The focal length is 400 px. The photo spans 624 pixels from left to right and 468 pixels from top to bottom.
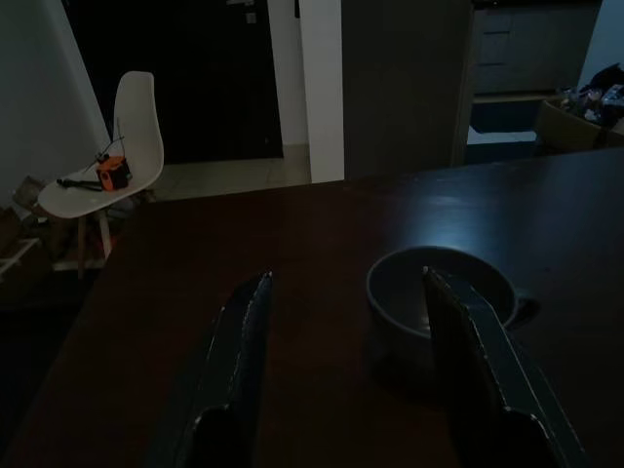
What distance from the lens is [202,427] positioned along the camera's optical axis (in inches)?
2.50

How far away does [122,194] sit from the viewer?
127.1 centimetres

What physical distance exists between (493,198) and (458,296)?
463 millimetres

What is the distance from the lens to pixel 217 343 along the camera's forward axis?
0.250 feet

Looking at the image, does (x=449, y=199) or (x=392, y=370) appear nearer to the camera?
(x=392, y=370)

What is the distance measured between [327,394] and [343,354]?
0.123 ft

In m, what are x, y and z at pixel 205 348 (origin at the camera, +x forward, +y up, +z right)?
(0.076, -0.022, -0.021)

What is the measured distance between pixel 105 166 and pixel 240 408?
1430 mm

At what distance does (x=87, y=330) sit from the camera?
0.341 meters

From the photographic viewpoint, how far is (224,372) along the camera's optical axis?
0.229 ft

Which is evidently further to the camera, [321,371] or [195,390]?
[321,371]

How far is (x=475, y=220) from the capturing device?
18.35 inches

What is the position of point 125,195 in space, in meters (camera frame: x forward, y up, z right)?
(1.253, 0.116, -0.601)

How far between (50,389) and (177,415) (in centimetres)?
29.7

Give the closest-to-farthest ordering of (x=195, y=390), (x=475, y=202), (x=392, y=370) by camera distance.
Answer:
1. (x=195, y=390)
2. (x=392, y=370)
3. (x=475, y=202)

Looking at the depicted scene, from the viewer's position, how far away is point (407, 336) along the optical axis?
24.5 centimetres

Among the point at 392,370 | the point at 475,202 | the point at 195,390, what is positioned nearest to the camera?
the point at 195,390

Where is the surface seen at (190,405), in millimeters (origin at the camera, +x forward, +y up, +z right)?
(66, -29, -21)

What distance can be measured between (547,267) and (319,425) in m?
0.272

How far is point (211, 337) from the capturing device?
7.8 centimetres

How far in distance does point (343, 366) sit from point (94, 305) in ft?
0.788

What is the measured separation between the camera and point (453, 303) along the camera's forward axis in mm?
87
